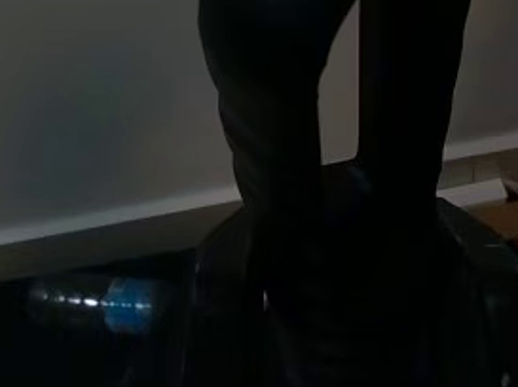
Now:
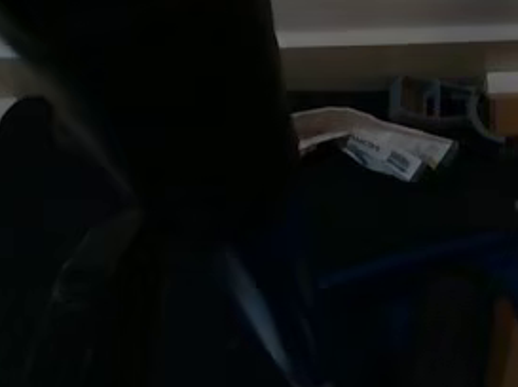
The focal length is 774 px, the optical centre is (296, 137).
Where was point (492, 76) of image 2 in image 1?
[441, 194]
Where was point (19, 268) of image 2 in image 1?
out of view
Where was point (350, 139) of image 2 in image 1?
hidden
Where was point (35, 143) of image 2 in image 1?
[12, 327]
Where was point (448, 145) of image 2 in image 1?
hidden
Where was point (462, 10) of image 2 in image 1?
hidden
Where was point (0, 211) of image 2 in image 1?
out of view
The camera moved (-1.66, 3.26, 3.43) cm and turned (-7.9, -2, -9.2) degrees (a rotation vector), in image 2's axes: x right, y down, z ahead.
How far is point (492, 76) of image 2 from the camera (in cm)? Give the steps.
Match in image 1: (441, 194)
Lens distortion: small
Without the rotation = (441, 194) rotated by (7.9, 2, 9.2) degrees = (466, 112)
Parallax in y = 112 - 76 = 36 px
Pixels from centre = 112 - 137 = -25 px
Depth = (focal length * move down - pixels from centre * move ahead) / parallax = (774 * 3.26 - (-25) * 3.43) / 36 = (2523.24 - (-85.75)) / 36 = 2608.99 / 36 = 72.5 cm
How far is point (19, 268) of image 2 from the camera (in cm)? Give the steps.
Match in image 1: out of view, so can't triangulate
Depth ~ 73.1 cm
